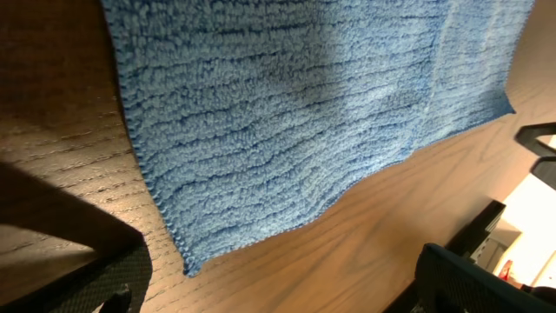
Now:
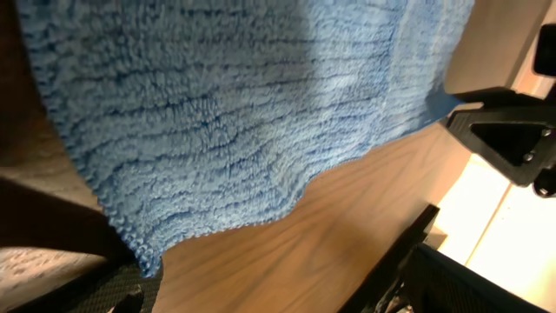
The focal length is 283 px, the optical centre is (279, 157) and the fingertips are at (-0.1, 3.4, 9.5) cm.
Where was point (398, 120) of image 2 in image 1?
[444, 121]
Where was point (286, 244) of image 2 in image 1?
[331, 242]
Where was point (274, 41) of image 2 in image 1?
[312, 68]
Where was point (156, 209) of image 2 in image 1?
[207, 223]
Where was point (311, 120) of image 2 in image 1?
[350, 131]
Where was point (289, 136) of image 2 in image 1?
[330, 148]
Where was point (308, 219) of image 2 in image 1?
[352, 219]
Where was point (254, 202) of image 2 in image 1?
[288, 211]
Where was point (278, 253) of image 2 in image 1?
[323, 250]
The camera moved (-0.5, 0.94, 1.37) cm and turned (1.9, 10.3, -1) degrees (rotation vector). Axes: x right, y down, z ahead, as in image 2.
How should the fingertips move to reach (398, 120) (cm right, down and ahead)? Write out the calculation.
In image 1: (444, 121)
Lens distortion: small, but the parallax is too slight for a reliable depth
Depth ≈ 21.3 cm
Right of the camera = (x − centre x) × depth ÷ focal length = (398 − 279) × 21.3 ÷ 283 = 9.0 cm
Down from the camera = (y − centre y) × depth ÷ focal length = (120 − 157) × 21.3 ÷ 283 = -2.8 cm
Offset = (right, down, depth) − fingertips = (9.0, -2.8, 21.3) − (-0.1, 3.4, 9.5) = (9.1, -6.2, 11.8) cm
Between the fingers? no
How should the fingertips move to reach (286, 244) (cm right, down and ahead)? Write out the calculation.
In image 1: (331, 242)
Lens distortion: small
Corrected for the turn = (331, 242) rotated by (-1.9, -10.3, 1) degrees = (278, 251)
Disparity in x = 278 − 286 = -8 px, too small to triangulate
Depth ≈ 17.3 cm
Right of the camera = (x − centre x) × depth ÷ focal length = (286 − 279) × 17.3 ÷ 283 = 0.4 cm
Down from the camera = (y − centre y) × depth ÷ focal length = (244 − 157) × 17.3 ÷ 283 = 5.3 cm
Offset = (right, down, depth) − fingertips = (0.4, 5.3, 17.3) − (-0.1, 3.4, 9.5) = (0.5, 1.9, 7.8) cm
Between the fingers? no
